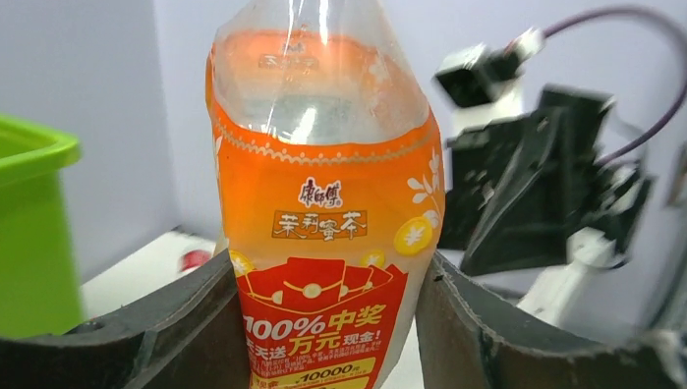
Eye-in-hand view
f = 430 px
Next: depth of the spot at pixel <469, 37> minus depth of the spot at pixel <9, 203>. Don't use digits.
Fourteen inches

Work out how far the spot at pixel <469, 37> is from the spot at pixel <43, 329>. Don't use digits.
Twenty-nine inches

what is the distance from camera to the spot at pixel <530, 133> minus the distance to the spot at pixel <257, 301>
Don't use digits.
Seven inches

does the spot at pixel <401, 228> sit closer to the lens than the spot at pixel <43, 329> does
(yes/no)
Yes

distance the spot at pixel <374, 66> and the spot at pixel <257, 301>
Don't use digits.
Two inches

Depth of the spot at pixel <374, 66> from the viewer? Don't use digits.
Three inches

